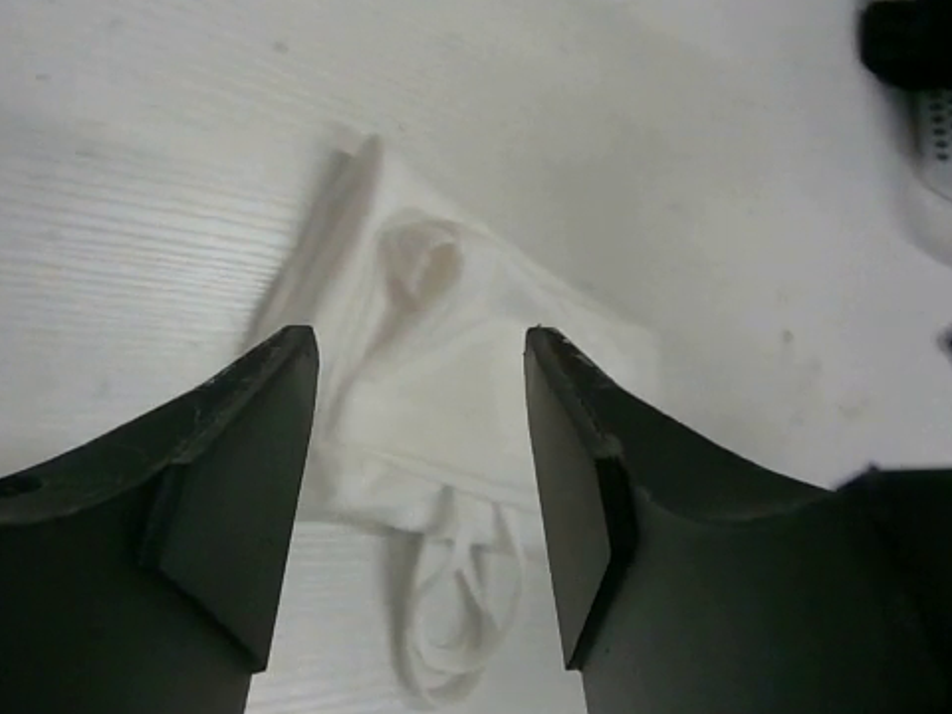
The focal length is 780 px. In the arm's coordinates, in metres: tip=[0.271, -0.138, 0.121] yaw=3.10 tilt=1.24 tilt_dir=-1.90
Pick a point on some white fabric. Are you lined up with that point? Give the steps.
White fabric: at (419, 302)
Going straight down, the gripper lands at: (194, 387)
Error right in the image ≈ 0.073 m
Error up in the image ≈ 0.033 m
Image right, in the arm's axes = (cos(yaw), sin(yaw)) = (cos(3.10), sin(3.10)) = (-0.999, 0.042)
Image up, in the arm's axes = (-sin(yaw), cos(yaw)) = (-0.042, -0.999)
Move = error right × image right + error up × image up = 0.073 × (-0.999, 0.042) + 0.033 × (-0.042, -0.999) = (-0.074, -0.030) m
New position = tip + move = (0.271, -0.138) + (-0.074, -0.030) = (0.197, -0.168) m
Length of the move = √((-0.074)² + (-0.030)²) = 0.080 m
Lined up (within 0.02 m)? 0.080 ≥ 0.02, so no
